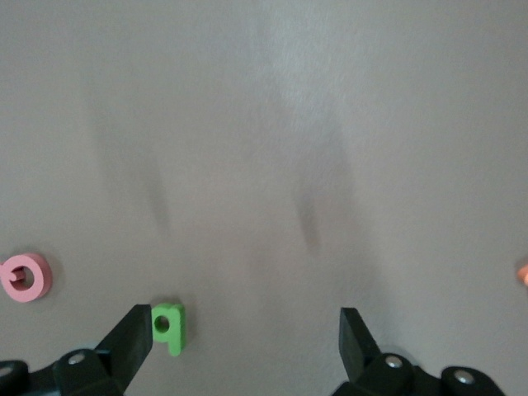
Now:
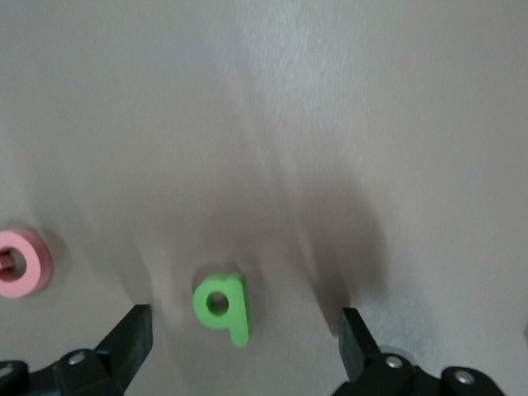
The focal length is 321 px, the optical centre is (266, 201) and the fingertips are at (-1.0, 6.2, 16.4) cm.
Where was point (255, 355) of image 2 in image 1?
[185, 363]
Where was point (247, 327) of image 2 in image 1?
[180, 343]
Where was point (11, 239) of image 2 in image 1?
[25, 261]
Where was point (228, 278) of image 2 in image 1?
[171, 307]
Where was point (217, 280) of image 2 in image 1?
[163, 307]
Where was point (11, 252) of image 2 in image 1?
[24, 269]
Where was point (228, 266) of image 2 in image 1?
[173, 298]
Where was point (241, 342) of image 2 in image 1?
[175, 353]
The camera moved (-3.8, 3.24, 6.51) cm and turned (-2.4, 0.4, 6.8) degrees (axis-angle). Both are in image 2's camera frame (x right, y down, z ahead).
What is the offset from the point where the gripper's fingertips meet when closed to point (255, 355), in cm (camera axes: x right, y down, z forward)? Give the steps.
Match in image 1: (185, 363)
Lens distortion: small
Without the rotation = (185, 363) rotated by (2.4, -0.4, -6.8) degrees = (203, 355)
Parallax in x = 203 - 255 = -52 px
Pixels from centre = 203 - 266 = -63 px
Depth = (focal length * move right - pixels from centre * move ahead) / parallax = (321 * (-3.8) - (-63) * 6.51) / (-52) = (-1219.8 - (-410.13)) / (-52) = -809.67 / (-52) = 15.6 cm
Right of the camera = (x - centre x) * depth / focal length = (255 - 266) * 15.6 / 321 = -0.5 cm
Down from the camera = (y - centre y) * depth / focal length = (355 - 201) * 15.6 / 321 = 7.5 cm
Offset = (right, down, depth) - fingertips = (-0.5, 7.5, 15.6) - (-1.0, 6.2, 16.4) = (0.5, 1.3, -0.8) cm
Between the fingers? maybe
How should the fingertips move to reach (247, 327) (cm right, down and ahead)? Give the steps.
Match in image 1: (180, 343)
Lens distortion: small
Without the rotation = (180, 343) rotated by (2.4, -0.4, -6.8) degrees = (196, 337)
Parallax in x = 196 - 247 = -51 px
Pixels from centre = 196 - 266 = -70 px
Depth = (focal length * move right - pixels from centre * move ahead) / parallax = (321 * (-3.8) - (-70) * 6.51) / (-51) = (-1219.8 - (-455.7)) / (-51) = -764.1 / (-51) = 15.0 cm
Right of the camera = (x - centre x) * depth / focal length = (247 - 266) * 15.0 / 321 = -0.9 cm
Down from the camera = (y - centre y) * depth / focal length = (327 - 201) * 15.0 / 321 = 5.9 cm
Offset = (right, down, depth) - fingertips = (-0.9, 5.9, 15.0) - (-1.0, 6.2, 16.4) = (0.1, -0.3, -1.4) cm
Between the fingers? yes
